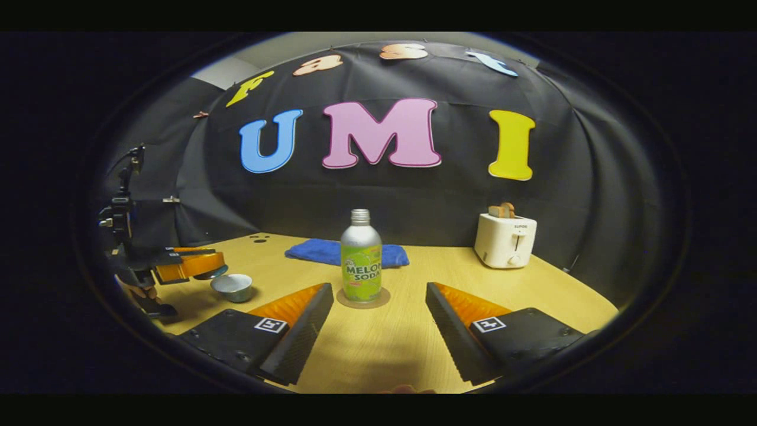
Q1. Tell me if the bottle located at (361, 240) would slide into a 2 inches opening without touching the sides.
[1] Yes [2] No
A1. [2] No

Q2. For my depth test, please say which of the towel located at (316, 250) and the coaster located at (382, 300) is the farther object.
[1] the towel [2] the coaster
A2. [1] the towel

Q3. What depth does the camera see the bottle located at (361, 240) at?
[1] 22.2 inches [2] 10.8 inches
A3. [2] 10.8 inches

